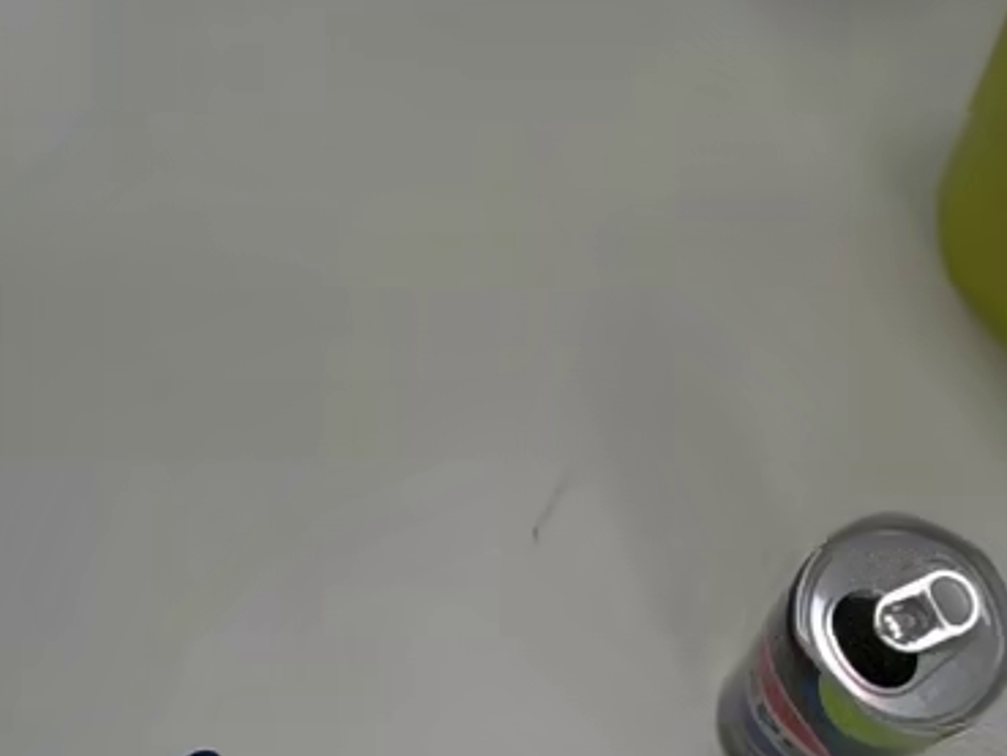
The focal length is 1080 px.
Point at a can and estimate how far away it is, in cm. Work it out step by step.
Position in the image: (877, 640)
Edges: (789, 589), (937, 738)
Apparent span = sqrt((937 - 789)^2 + (738 - 589)^2) = 210 px
Physical span ≈ 4.6 cm
Distance from the camera = focal length * physical span / apparent span = 1080 * 4.6 / 210 = 23.7 cm
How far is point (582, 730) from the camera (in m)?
0.32
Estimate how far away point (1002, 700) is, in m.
0.34
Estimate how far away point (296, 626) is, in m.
0.32
